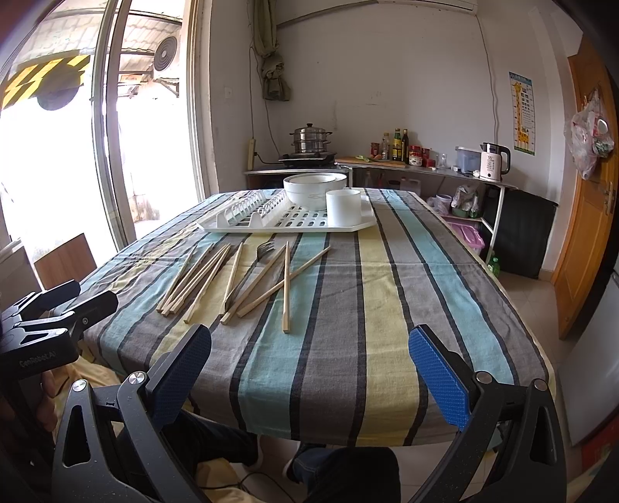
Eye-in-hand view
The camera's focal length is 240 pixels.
(1) the depth at the surface at (441, 147)?
A. 0.70 m
B. 0.35 m
C. 1.42 m
Solution: C. 1.42 m
(2) Of the surface at (344, 86) and the surface at (189, 73), which sits deeper in the scene?
A. the surface at (344, 86)
B. the surface at (189, 73)
Solution: A. the surface at (344, 86)
(3) Order the surface at (267, 116) and the surface at (223, 374) by distance to the camera: which is closest?
A. the surface at (223, 374)
B. the surface at (267, 116)
Solution: A. the surface at (223, 374)
(4) Tell me which of the surface at (128, 211) and the surface at (276, 111) sits nearer to the lens.
A. the surface at (128, 211)
B. the surface at (276, 111)
Solution: A. the surface at (128, 211)
